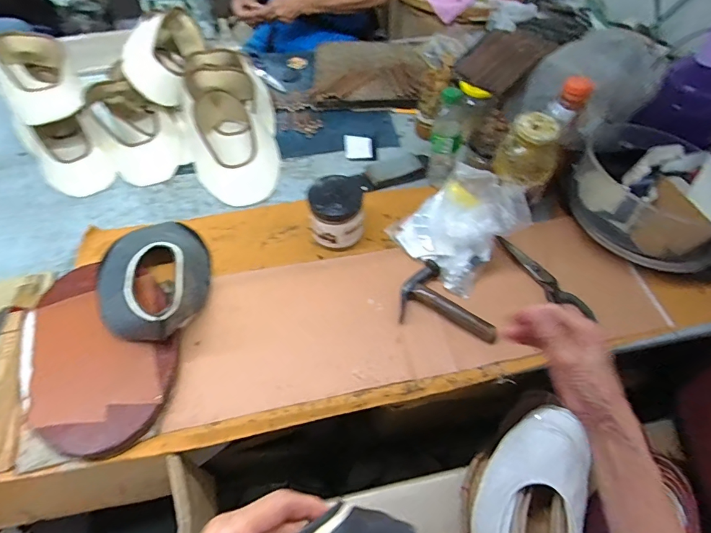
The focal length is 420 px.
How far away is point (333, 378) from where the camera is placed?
58.6cm

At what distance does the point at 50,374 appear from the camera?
57.0 centimetres

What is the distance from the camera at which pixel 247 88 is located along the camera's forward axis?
0.860 metres

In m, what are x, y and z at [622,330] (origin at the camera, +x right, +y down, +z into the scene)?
(0.407, 0.098, 0.637)

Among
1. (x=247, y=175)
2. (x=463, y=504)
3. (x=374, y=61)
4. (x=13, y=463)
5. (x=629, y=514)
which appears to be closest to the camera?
(x=629, y=514)

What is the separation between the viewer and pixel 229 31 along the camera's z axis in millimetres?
1619

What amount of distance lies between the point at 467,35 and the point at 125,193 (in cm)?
91.6

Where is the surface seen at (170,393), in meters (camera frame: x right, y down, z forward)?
(-0.251, 0.172, 0.564)

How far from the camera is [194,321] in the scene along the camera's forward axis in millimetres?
635

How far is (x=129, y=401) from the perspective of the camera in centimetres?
54.2

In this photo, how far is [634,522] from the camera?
351mm

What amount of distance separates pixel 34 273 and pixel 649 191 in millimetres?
1013

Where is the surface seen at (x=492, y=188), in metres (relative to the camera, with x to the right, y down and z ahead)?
(0.218, -0.124, 0.665)

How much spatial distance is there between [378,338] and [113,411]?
0.366 metres

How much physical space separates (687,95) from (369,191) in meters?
0.559

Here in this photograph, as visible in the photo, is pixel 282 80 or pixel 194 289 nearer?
pixel 194 289

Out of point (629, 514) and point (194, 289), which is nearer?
point (629, 514)

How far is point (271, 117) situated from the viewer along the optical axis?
90.5 cm

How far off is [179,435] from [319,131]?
66.2cm

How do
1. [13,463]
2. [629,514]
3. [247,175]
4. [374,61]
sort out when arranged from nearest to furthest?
[629,514], [13,463], [247,175], [374,61]

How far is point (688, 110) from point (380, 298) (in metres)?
0.636

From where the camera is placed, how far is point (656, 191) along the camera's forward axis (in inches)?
26.05

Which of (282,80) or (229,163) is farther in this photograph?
(282,80)
